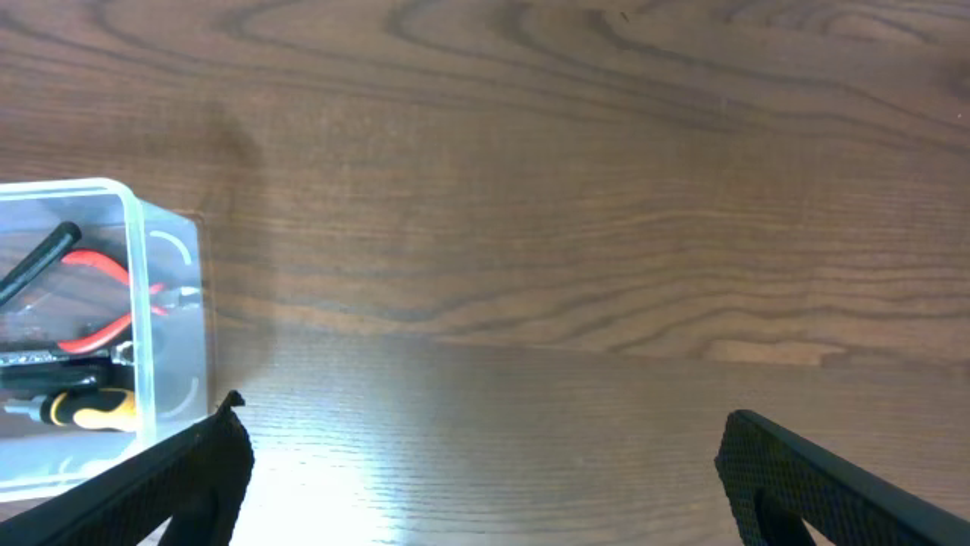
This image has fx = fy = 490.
Pulling the yellow-and-black stubby screwdriver at <99, 408> to centre it in the picture: is the leading edge its right or left side?

right

To get the container at <71, 301> out of the picture by the shortest sideways route, do I slide it left or right?

left

Would pulling the yellow-and-black stubby screwdriver at <99, 408> to the right bring it closer to the centre of the photo?

yes

